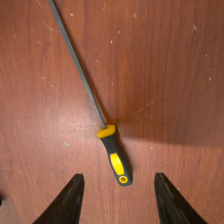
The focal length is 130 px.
How far is the handle near <115, 153> from where the fingertips are? I need it in millimetres. Just the number.

25

